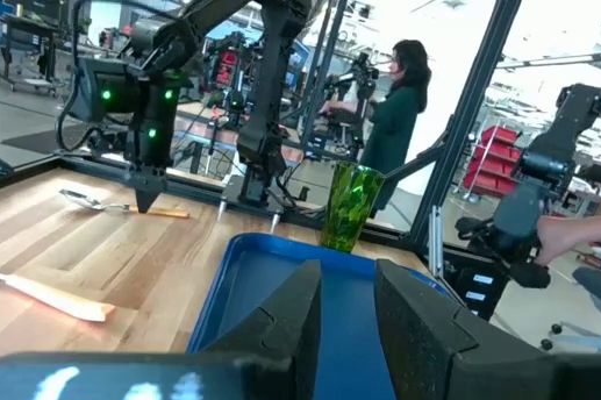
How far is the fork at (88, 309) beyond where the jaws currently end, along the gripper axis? 20.4 cm
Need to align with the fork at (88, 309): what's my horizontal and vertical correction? Left: 22.8 cm, down: 15.2 cm
